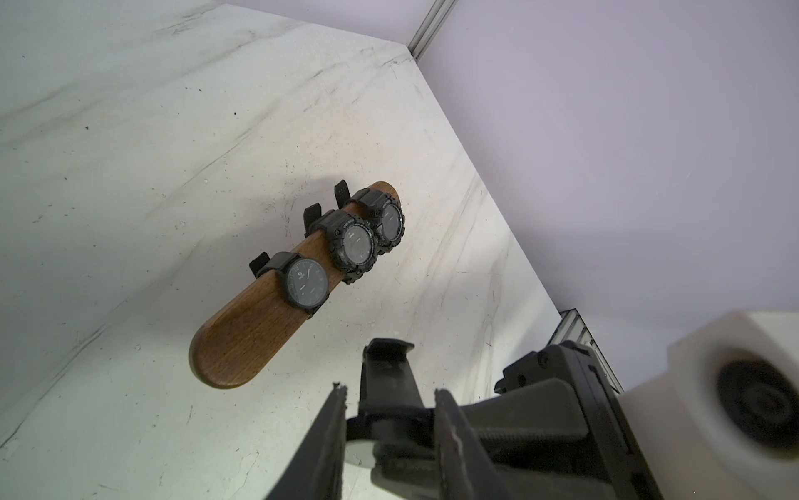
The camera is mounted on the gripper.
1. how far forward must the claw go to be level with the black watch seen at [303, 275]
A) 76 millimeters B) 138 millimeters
B) 138 millimeters
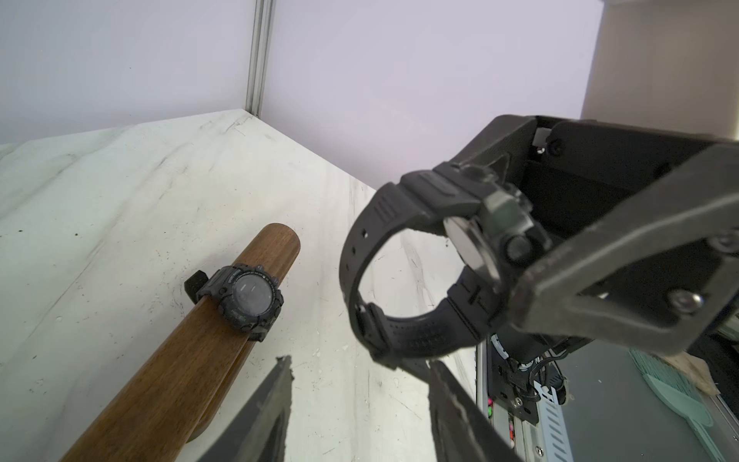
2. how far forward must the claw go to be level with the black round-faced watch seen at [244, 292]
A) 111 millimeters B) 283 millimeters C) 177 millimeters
A) 111 millimeters
